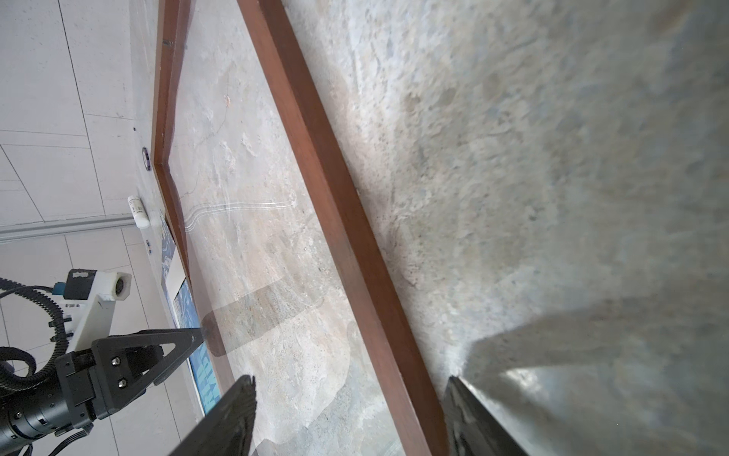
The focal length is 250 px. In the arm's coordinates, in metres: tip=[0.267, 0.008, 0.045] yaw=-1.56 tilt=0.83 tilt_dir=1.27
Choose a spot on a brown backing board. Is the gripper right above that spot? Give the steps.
Brown backing board: pixel (408, 391)
Spot straight below the gripper: (389, 360)
Error right in the picture ~ 0.010 m
Error up in the picture ~ -0.009 m
Picture right, in the arm's axes = (cos(yaw), sin(yaw)) = (cos(-1.56), sin(-1.56)) = (0.011, -1.000)
Picture up, in the arm's axes = (-sin(yaw), cos(yaw)) = (1.000, 0.011)
Move = error right * picture right + error up * picture up = 0.010 * (0.011, -1.000) + (-0.009) * (1.000, 0.011) = (-0.009, -0.010) m
New position = tip + move = (0.267, 0.008) + (-0.009, -0.010) = (0.258, -0.002) m
Distance to move = sqrt((-0.009)**2 + (-0.010)**2) = 0.013 m
Lined up (within 0.02 m)? 0.013 < 0.02, so yes
